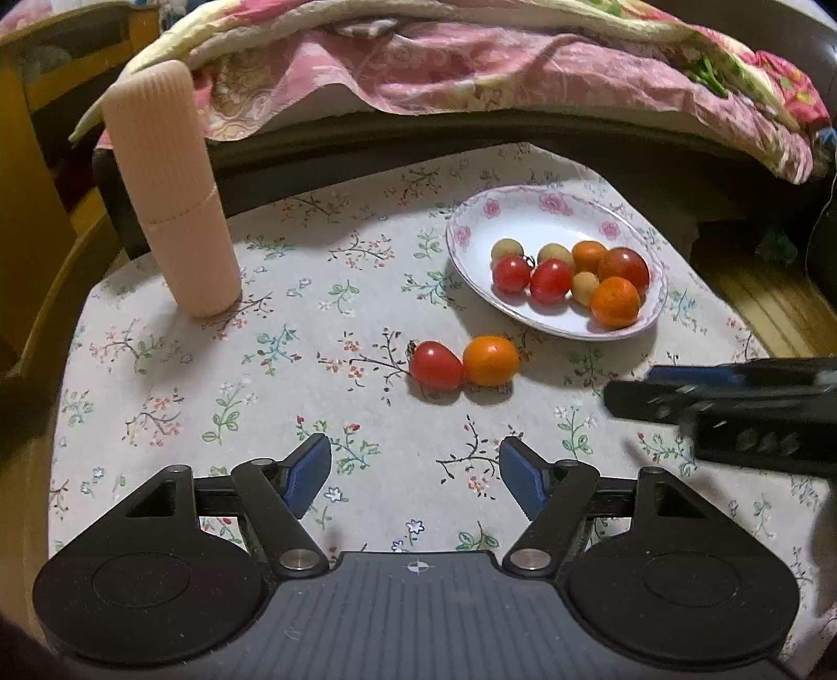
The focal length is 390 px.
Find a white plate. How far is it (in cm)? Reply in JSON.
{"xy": [533, 216], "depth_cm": 34.5}
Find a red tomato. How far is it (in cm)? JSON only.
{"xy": [434, 364], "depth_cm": 23.6}
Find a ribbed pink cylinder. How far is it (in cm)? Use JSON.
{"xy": [149, 112], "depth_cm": 14.7}
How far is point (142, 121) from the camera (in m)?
0.148
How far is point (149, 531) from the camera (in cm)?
5.8
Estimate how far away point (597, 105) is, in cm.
37.0
